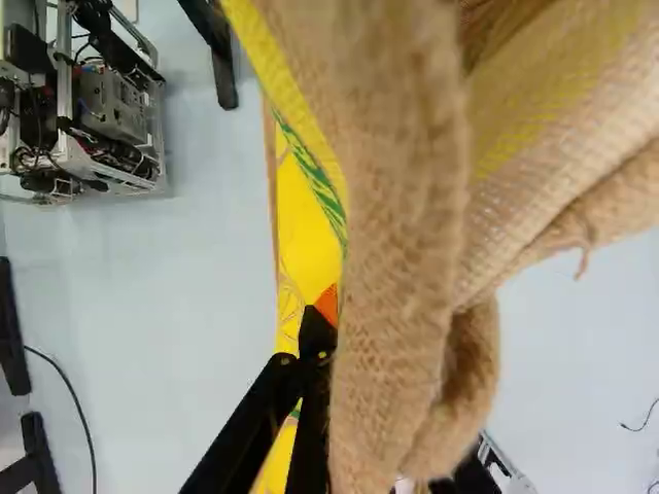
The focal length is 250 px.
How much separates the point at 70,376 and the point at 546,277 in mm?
1914

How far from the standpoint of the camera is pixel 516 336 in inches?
35.80

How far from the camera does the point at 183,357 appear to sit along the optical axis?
95.3 cm

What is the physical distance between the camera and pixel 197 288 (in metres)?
0.936

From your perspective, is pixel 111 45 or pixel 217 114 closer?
pixel 111 45

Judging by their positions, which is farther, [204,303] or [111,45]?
[204,303]

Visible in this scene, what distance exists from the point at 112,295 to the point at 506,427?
5.277ft

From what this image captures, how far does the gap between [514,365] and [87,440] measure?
1.765m

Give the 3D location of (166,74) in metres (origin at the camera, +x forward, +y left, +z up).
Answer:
(0.883, 0.631, 0.668)

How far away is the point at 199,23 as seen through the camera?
700mm

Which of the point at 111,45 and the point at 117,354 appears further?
the point at 117,354

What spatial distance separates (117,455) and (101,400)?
0.808 ft

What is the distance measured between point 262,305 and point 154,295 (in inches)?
16.55

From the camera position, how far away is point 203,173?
2.972ft

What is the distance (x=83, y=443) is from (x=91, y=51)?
144.6cm

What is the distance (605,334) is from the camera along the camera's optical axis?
0.896 m

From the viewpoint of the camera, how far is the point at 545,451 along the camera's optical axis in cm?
92.5

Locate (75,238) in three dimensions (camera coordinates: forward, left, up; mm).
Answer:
(943, 1034, 73)

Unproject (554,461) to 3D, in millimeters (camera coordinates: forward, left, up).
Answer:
(926, -850, -808)

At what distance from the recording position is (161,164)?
2.820 feet

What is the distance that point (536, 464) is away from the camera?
0.928 metres
